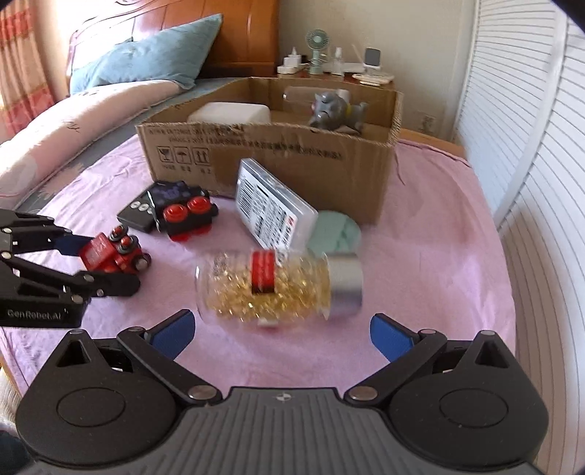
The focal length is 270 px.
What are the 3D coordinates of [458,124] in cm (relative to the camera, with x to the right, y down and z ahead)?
(80.3, -57.7, 95.3)

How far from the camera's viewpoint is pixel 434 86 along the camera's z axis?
94.2 cm

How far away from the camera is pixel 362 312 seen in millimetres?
174

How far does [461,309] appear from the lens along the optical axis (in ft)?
0.547

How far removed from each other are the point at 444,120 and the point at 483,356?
135.8 cm

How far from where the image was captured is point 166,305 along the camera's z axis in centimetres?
18.2

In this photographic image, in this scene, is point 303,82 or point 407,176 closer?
point 407,176

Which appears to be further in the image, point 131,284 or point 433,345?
point 131,284

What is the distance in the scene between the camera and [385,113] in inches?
13.96

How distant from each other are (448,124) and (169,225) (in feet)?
4.380

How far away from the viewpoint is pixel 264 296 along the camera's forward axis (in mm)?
143

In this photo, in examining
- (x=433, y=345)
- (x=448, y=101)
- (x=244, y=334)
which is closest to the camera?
(x=433, y=345)

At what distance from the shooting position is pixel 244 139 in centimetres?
20.7

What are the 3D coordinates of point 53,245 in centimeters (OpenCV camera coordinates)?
(-18.7, -0.5, 16.4)

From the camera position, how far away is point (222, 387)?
0.142 m

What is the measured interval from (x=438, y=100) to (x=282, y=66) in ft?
2.424

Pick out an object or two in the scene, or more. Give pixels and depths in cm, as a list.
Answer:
- round green lid (338, 234): 19.7 cm
- pill bottle (277, 288): 14.3 cm

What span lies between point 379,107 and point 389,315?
324mm
